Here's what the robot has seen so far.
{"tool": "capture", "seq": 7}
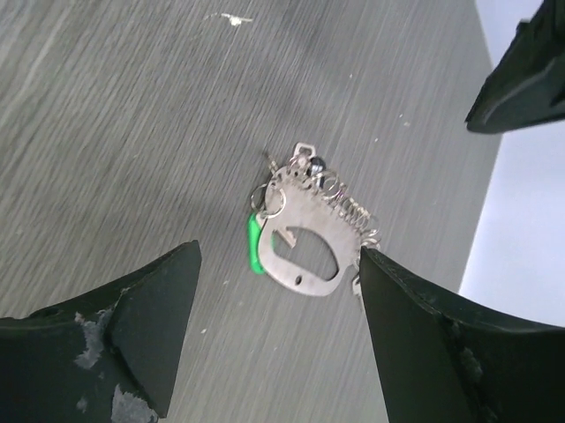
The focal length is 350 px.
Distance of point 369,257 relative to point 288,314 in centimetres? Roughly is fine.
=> Roughly 17 centimeters.
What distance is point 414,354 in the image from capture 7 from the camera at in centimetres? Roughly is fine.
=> Roughly 9 centimeters.
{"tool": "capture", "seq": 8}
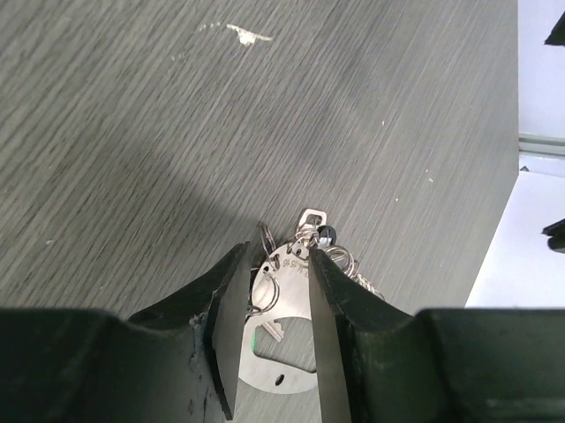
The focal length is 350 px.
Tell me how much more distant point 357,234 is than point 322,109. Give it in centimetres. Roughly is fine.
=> Roughly 6 centimeters.
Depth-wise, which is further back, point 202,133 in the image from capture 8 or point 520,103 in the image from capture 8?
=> Point 520,103 in the image from capture 8.
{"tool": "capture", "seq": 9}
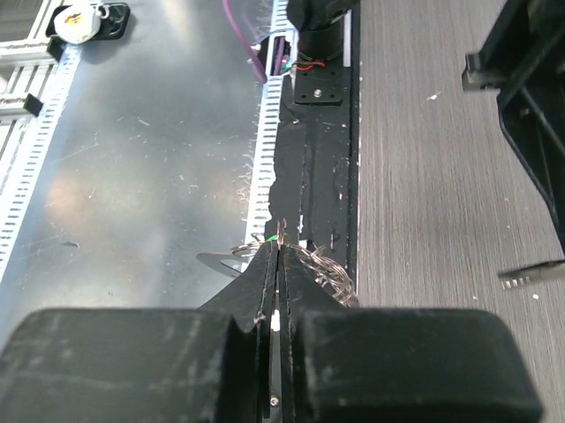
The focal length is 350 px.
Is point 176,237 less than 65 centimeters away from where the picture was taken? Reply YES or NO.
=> YES.
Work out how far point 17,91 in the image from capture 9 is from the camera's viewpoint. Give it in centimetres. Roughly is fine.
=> Roughly 59 centimeters.
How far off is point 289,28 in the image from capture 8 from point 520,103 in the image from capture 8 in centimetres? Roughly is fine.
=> Roughly 60 centimeters.
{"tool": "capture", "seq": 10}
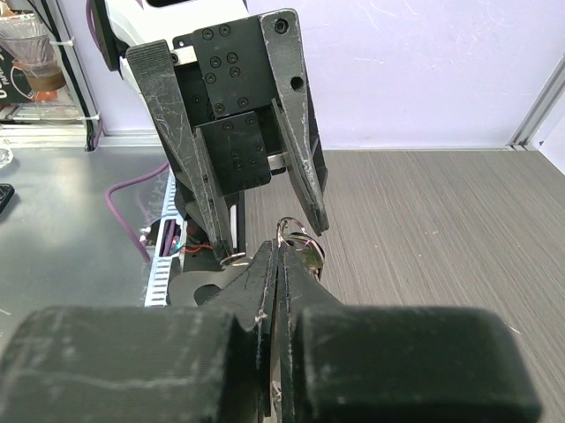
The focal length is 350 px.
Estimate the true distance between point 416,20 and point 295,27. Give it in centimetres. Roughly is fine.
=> Roughly 59 centimeters.
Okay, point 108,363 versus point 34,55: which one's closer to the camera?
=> Point 108,363.
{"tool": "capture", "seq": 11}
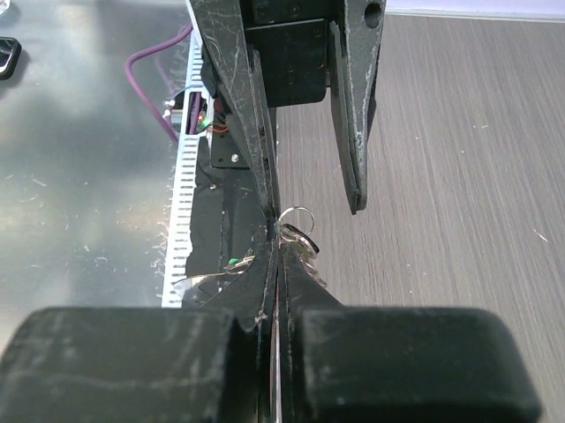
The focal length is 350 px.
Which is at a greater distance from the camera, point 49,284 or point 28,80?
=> Point 28,80.
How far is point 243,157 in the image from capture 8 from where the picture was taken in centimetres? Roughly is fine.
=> Roughly 15 centimeters.
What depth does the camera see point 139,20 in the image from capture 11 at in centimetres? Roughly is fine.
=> Roughly 59 centimeters.
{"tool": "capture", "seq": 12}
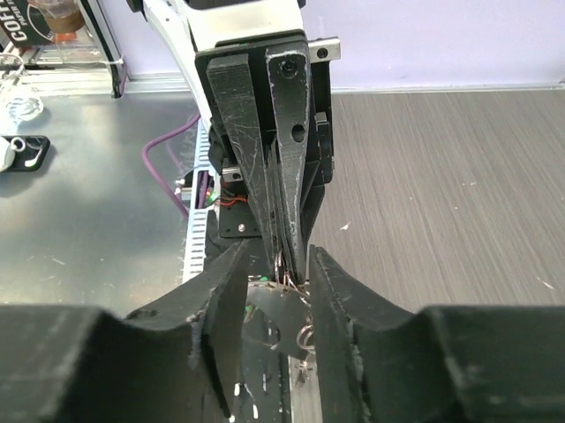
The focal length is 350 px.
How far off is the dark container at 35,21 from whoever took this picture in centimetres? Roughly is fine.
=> Roughly 74 centimeters.
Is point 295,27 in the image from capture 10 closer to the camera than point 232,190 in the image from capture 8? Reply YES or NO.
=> NO.
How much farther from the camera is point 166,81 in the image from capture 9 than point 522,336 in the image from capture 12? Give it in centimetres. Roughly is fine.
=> 52 centimeters.
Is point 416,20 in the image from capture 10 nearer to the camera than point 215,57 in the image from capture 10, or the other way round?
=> Point 215,57 in the image from capture 10.
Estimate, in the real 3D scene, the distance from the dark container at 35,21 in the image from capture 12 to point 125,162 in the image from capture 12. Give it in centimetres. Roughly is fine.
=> Roughly 45 centimeters.
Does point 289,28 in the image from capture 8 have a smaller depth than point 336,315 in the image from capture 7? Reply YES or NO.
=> YES.
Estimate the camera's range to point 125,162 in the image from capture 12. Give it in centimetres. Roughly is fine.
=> Roughly 60 centimeters.
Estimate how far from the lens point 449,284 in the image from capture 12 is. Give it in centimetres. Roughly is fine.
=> Roughly 48 centimeters.
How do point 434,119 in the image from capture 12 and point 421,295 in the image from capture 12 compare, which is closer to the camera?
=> Point 421,295 in the image from capture 12.
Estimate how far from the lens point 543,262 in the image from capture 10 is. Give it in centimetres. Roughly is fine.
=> Roughly 57 centimeters.
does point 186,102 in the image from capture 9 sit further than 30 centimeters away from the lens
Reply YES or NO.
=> YES.
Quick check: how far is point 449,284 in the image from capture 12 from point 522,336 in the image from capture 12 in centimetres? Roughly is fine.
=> Roughly 50 centimeters.
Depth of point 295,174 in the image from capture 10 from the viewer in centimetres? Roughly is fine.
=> Roughly 18 centimeters.
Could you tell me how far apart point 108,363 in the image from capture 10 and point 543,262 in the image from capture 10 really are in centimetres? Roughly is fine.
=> Roughly 71 centimeters.
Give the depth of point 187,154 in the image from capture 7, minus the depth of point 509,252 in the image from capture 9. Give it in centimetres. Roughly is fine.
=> -19 centimeters.
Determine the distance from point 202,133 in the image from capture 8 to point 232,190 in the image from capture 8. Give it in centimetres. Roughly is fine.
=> Roughly 3 centimeters.
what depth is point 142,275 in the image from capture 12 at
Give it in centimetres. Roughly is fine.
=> Roughly 48 centimeters.
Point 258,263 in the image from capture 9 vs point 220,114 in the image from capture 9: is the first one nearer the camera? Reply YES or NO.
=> YES.
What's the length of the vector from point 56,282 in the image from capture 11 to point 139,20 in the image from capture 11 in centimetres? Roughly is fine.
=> Roughly 45 centimeters.
